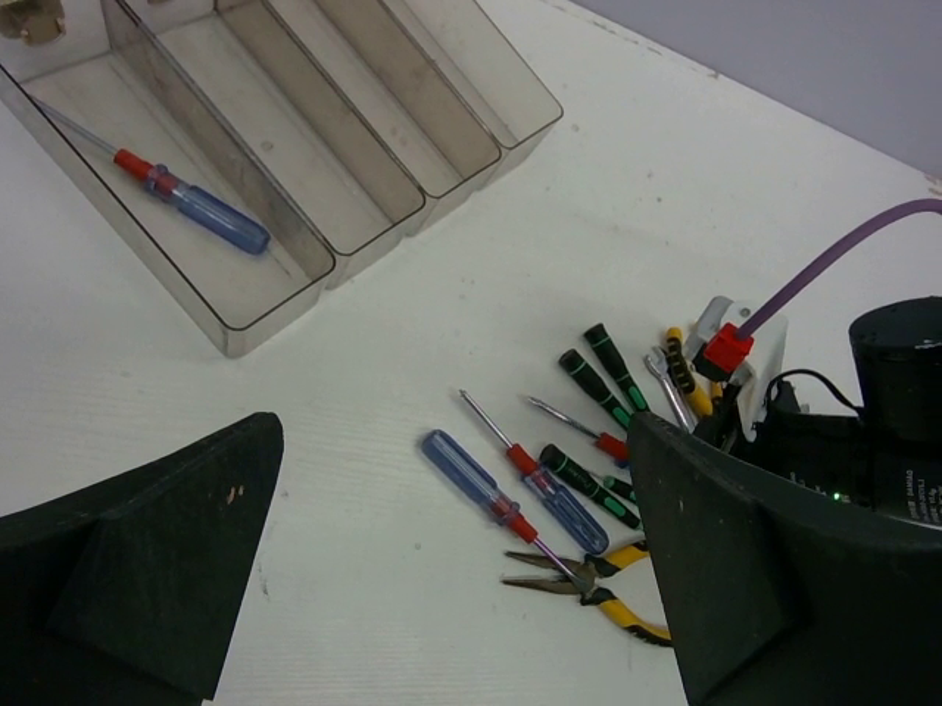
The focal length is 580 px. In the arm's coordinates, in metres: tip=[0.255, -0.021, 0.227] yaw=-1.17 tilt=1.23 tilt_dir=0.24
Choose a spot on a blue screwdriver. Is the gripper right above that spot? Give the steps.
Blue screwdriver: pixel (471, 472)
Where the gripper would land: (314, 495)
Gap right in the image ≈ 0.102 m
Gap up in the image ≈ 0.017 m
Image right, in the arm's axes = (cos(yaw), sin(yaw)) = (cos(-1.17), sin(-1.17)) = (0.390, -0.921)
Image up, in the arm's axes = (-sin(yaw), cos(yaw)) = (0.921, 0.390)
Move = gap right · image right + gap up · image up = 0.102 · (0.390, -0.921) + 0.017 · (0.921, 0.390) = (0.055, -0.087) m
New position = tip + move = (0.255, -0.021) + (0.055, -0.087) = (0.310, -0.108) m
Distance to move = √(0.055² + (-0.087)²) = 0.103 m
Lined up (within 0.02 m)? 0.103 ≥ 0.02, so no
